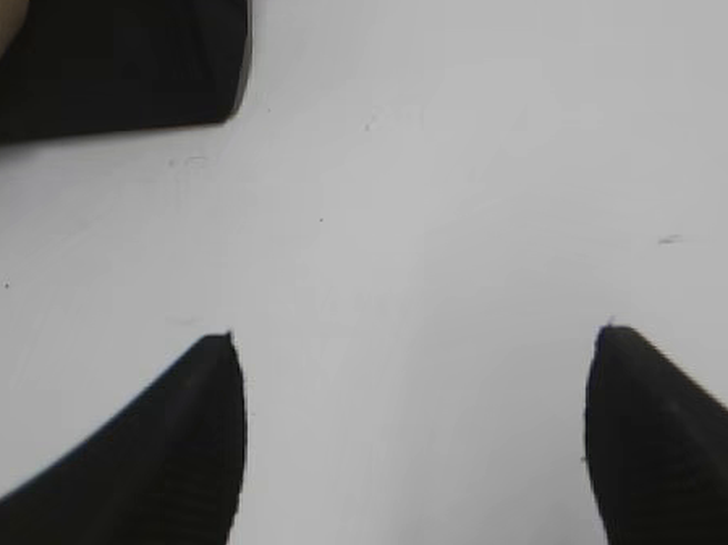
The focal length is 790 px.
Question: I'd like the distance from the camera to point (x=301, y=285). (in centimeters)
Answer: 38.0 cm

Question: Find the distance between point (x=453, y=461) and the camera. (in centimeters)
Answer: 33.1 cm

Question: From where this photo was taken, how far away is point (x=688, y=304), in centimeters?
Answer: 36.0 cm

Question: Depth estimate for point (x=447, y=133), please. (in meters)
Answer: 0.423 m

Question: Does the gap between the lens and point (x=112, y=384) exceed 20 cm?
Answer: Yes

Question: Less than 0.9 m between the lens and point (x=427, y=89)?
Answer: Yes

